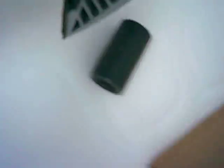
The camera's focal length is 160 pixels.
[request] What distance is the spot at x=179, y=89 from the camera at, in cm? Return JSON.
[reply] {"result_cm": 15.4}
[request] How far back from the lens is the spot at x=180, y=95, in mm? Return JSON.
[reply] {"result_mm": 154}
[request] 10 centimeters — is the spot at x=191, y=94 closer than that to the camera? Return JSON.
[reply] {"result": false}
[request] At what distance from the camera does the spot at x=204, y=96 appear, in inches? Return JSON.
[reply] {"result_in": 5.7}
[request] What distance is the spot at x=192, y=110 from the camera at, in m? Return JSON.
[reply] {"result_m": 0.148}
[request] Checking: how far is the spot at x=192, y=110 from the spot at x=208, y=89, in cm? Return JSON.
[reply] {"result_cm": 2.4}
